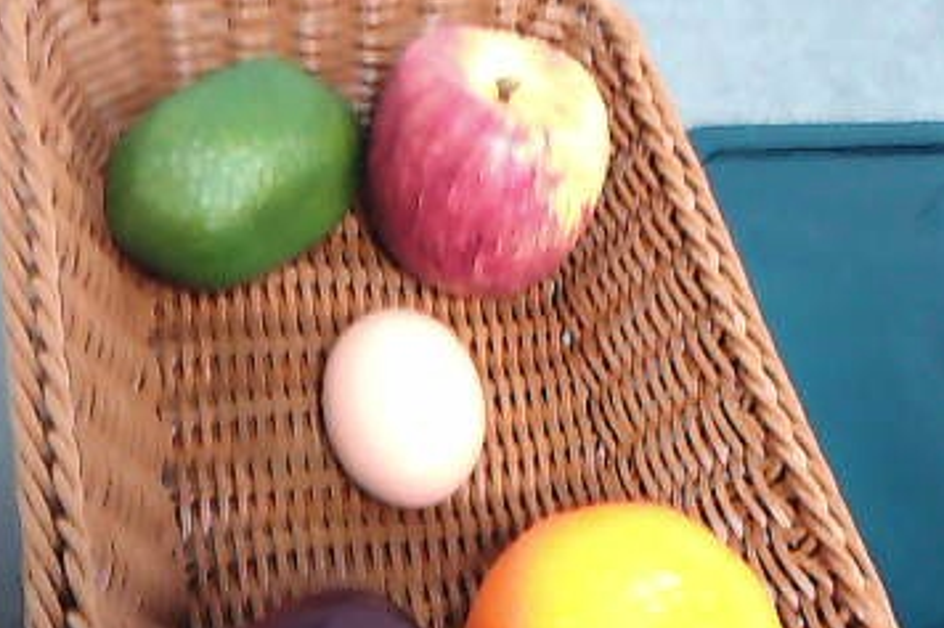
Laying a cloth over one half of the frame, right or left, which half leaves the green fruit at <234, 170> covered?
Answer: left
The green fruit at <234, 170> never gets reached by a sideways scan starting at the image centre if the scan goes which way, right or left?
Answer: right
